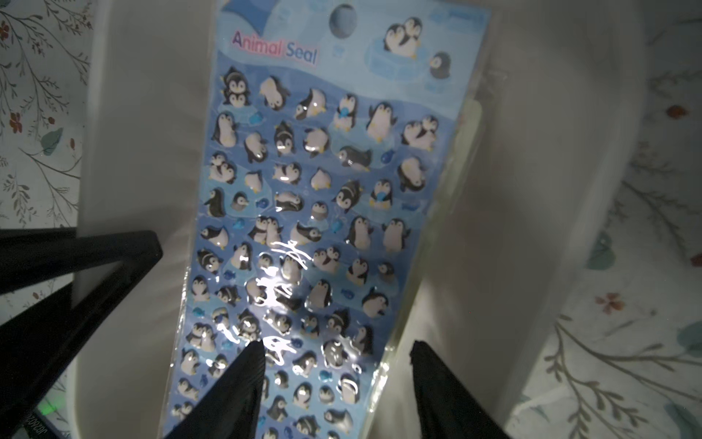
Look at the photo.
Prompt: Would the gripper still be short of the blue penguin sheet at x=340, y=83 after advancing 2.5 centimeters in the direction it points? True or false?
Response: true

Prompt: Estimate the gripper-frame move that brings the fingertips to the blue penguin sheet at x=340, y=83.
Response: left 0.1 centimeters; up 8.8 centimeters; forward 3.7 centimeters

